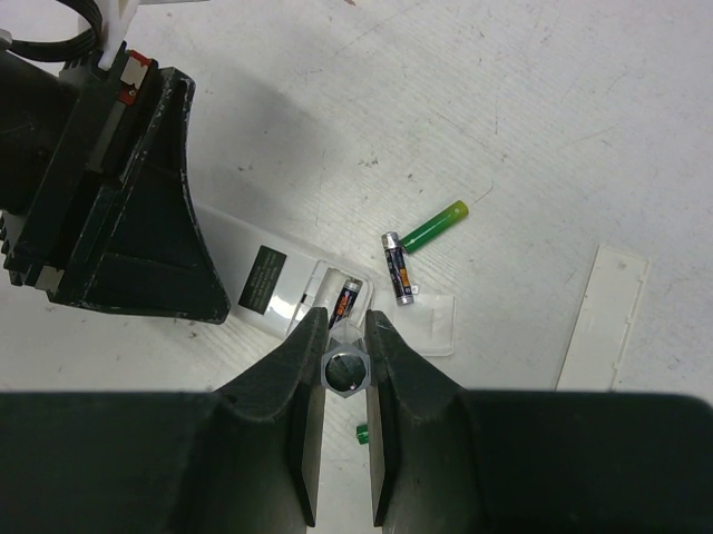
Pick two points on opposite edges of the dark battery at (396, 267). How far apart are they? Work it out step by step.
True span ≈ 4.2 cm
Opposite edges: (389, 233), (405, 303)
Span in pixels = √((405 - 389)² + (303 - 233)²) = 72 px
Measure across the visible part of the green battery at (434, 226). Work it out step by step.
True span ≈ 4.3 cm
Opposite edges: (404, 248), (465, 205)
Span in pixels = √((465 - 404)² + (248 - 205)²) = 75 px
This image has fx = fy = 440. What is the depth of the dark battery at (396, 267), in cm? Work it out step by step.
Distance from the camera = focal length × true span / span in pixels = 440 × 4.2 / 72 = 25.7 cm
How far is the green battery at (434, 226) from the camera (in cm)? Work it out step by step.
Distance from the camera = focal length × true span / span in pixels = 440 × 4.3 / 75 = 25.2 cm
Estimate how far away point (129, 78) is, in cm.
15.8
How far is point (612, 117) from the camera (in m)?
0.26
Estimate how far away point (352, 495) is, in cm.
24.7
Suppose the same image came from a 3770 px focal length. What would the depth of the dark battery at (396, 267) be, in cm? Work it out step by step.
Distance from the camera = focal length × true span / span in pixels = 3770 × 4.2 / 72 = 219.9 cm
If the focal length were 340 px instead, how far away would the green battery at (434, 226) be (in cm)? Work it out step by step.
Distance from the camera = focal length × true span / span in pixels = 340 × 4.3 / 75 = 19.5 cm
